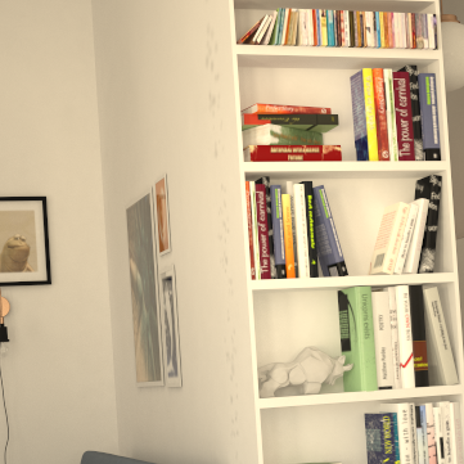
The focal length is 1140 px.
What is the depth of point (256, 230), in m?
3.536
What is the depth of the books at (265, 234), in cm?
355.1
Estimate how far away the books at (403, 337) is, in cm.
367.5
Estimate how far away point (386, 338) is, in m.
3.667
